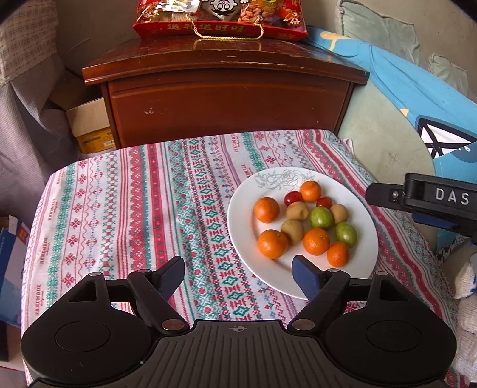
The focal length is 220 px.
[request] The orange at [272, 243] doesn't move. Which direction in the frame, up or down, does the white plate at [272, 182] have to travel to reach it?
[reply] down
[request] Is the orange at [272, 243] too wide to go between the gripper's fingers at their full opening of 2 cm? Yes or no?
[reply] yes
